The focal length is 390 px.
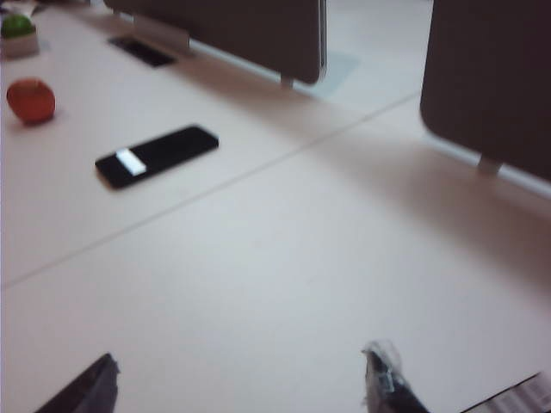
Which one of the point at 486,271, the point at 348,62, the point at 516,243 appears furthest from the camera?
the point at 348,62

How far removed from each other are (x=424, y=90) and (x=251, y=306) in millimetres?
334

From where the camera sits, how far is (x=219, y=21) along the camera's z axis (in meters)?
0.79

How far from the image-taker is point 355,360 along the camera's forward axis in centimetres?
29.7

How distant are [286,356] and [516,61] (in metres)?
0.35

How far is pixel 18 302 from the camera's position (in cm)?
37.0

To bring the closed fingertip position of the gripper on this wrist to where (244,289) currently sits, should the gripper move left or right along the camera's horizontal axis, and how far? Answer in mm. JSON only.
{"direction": "left", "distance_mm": 25}

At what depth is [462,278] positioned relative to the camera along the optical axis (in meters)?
0.35

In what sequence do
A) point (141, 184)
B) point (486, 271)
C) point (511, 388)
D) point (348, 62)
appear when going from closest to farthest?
point (511, 388)
point (486, 271)
point (141, 184)
point (348, 62)

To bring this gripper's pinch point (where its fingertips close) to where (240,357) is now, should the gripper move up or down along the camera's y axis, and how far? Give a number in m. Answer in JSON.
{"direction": "down", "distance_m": 0.082}

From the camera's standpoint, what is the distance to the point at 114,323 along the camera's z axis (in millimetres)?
342

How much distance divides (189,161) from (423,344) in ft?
1.27

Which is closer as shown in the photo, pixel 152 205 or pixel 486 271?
pixel 486 271

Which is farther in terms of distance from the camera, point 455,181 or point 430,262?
point 455,181

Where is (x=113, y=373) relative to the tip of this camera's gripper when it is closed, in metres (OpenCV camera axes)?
(-0.031, 0.003, -0.003)

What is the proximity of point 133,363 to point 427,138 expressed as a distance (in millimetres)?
455

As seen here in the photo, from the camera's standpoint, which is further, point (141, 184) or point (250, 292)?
point (141, 184)

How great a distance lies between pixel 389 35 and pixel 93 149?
28.46 inches

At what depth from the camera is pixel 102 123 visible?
0.68 meters

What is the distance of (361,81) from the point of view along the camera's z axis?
0.74 m

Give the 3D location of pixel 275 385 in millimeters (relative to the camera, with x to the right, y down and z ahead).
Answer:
(-4, 132, 286)

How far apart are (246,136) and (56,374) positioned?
398mm

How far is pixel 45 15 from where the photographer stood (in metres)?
1.50

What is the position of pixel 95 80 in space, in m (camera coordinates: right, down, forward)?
(-0.407, -0.275, 0.868)

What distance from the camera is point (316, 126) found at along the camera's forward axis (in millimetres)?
607

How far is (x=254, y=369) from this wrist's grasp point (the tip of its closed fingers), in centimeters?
22.0

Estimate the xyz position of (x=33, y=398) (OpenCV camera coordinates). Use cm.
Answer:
(-18.6, 14.5, 29.3)
